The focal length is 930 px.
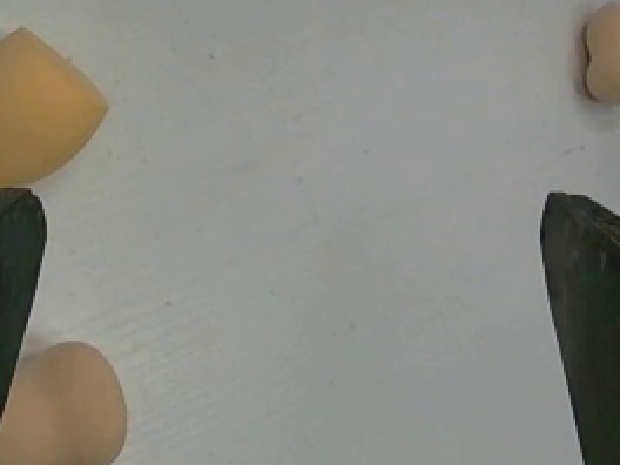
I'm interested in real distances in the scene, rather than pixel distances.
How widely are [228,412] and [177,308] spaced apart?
0.043 m

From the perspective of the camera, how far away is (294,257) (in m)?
0.364

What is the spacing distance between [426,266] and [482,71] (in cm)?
10.4

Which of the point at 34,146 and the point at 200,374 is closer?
the point at 34,146

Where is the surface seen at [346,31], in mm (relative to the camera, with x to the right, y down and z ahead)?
(16, -86, 389)

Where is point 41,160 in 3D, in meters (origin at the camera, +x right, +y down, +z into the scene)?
(-0.080, -0.021, 0.274)

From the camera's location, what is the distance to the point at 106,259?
0.315 meters

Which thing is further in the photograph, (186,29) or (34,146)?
(186,29)

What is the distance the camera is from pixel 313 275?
14.53 inches

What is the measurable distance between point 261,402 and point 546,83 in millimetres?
232

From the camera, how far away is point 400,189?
40.1 centimetres

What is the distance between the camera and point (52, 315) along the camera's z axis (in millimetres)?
302

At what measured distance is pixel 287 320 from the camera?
360 mm

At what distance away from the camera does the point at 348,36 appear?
390 millimetres

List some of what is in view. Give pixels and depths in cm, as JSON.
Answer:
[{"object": "wedge-shaped sponge", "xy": [22, 109], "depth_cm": 26.3}]

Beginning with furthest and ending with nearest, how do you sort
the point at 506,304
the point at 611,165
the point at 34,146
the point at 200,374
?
the point at 611,165
the point at 506,304
the point at 200,374
the point at 34,146

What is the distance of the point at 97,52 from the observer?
1.039 ft

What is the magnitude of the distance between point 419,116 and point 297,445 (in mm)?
151
